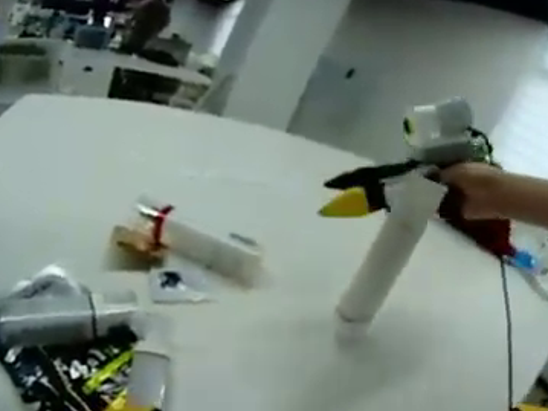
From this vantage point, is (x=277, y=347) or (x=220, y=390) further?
(x=277, y=347)

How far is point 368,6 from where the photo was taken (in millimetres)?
3382

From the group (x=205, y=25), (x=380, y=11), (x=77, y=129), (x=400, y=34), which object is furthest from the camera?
(x=205, y=25)

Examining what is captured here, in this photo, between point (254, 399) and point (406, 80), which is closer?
point (254, 399)

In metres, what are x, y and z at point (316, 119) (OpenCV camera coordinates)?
(0.484, -1.047, 3.845)

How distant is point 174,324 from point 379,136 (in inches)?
123.78

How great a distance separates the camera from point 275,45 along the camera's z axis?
2.754m

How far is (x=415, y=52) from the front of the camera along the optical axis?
9.259ft

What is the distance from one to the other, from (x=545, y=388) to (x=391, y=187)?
260.3 cm

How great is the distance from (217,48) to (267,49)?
3.081 m

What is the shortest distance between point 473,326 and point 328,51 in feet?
13.242

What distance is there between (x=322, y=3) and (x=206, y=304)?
3.158 meters

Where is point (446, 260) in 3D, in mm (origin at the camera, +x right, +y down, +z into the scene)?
(402, 120, 676)

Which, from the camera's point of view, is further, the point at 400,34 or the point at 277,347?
the point at 400,34

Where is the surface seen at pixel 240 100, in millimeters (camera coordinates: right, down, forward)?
(-336, -982, 2917)

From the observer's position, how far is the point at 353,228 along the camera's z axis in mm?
629

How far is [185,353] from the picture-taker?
24.4cm

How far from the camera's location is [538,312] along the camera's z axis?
624 mm

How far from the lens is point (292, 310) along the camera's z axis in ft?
1.115

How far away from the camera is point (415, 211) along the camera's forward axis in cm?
26.3

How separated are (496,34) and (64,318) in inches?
129.86

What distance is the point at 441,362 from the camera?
32.8 cm

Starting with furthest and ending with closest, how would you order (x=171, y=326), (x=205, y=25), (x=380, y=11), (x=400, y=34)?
(x=205, y=25) → (x=380, y=11) → (x=400, y=34) → (x=171, y=326)
